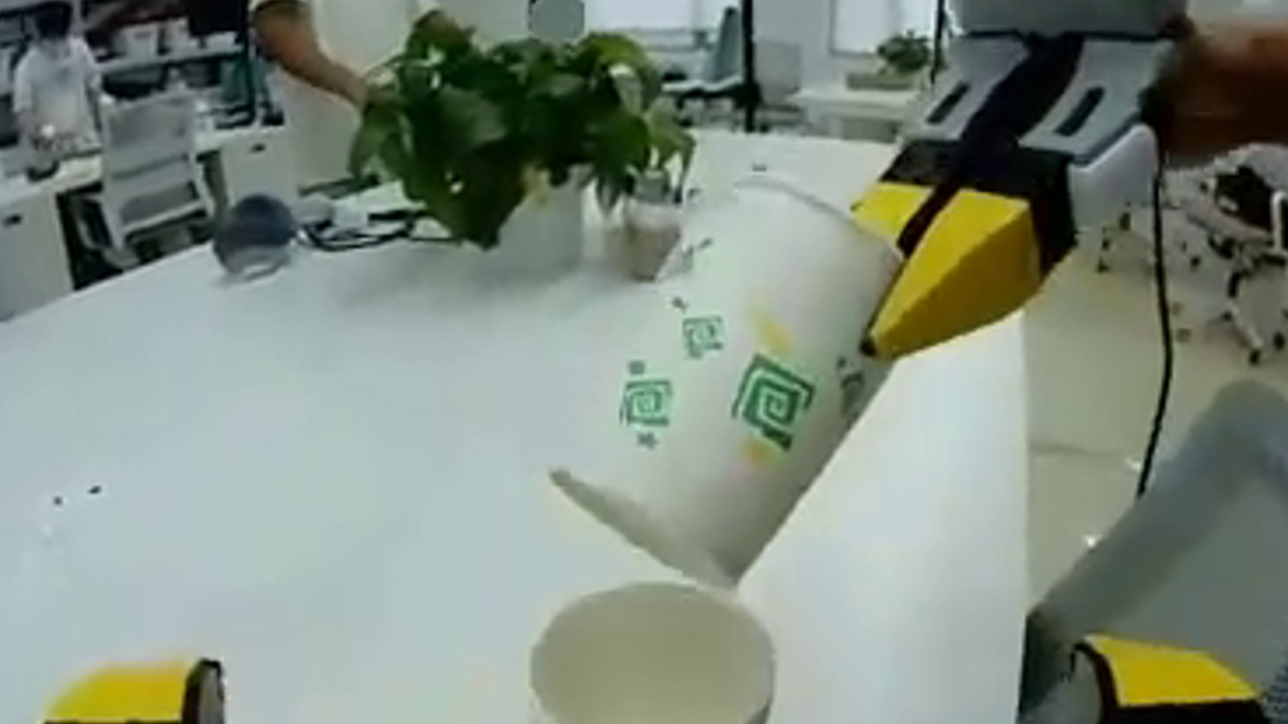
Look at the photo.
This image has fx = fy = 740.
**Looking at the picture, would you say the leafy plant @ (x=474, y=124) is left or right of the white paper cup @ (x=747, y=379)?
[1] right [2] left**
[2] left

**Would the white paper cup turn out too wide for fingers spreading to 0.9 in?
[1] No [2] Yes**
[2] Yes

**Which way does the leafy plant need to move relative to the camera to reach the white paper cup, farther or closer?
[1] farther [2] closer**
[2] closer

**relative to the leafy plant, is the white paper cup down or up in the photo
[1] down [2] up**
[1] down

